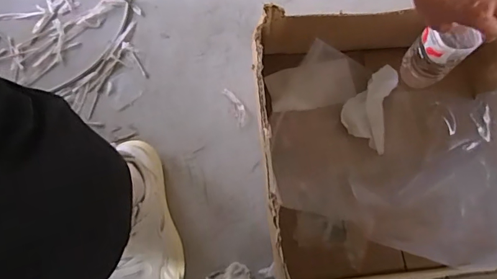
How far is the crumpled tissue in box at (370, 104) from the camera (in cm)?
64.9
